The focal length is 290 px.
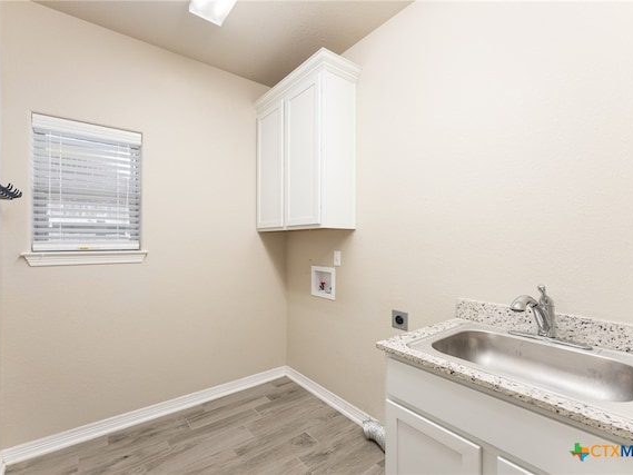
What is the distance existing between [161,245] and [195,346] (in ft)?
2.82

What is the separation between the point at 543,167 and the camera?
1307mm

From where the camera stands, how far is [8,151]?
1.69 metres

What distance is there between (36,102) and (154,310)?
1.52m

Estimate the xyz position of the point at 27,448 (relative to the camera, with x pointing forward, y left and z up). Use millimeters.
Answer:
(1725, 1747, -1277)

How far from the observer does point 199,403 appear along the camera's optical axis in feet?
7.67

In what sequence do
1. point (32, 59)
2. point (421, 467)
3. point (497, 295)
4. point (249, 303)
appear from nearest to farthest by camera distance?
point (421, 467) → point (497, 295) → point (32, 59) → point (249, 303)

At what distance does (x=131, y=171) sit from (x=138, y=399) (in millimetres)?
1663

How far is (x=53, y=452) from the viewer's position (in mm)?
1779

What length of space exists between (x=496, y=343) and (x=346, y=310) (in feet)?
3.53

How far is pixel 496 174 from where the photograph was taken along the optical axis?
1.46 meters

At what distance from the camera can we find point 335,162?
2049 mm

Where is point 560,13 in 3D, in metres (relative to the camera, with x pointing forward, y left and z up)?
(1.26, -1.02, 0.94)

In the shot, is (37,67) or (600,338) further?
(37,67)

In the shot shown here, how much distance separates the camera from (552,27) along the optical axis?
4.21 feet

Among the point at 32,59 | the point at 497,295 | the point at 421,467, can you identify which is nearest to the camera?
the point at 421,467

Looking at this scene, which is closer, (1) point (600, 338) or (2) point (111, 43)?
(1) point (600, 338)

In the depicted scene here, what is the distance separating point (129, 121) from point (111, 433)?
7.12 feet

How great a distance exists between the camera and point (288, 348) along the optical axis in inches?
112

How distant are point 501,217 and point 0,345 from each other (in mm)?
2821

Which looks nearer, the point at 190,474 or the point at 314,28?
the point at 190,474

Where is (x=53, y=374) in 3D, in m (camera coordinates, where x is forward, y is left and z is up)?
(1.81, 1.66, -0.87)

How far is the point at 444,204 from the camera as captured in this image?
1664mm
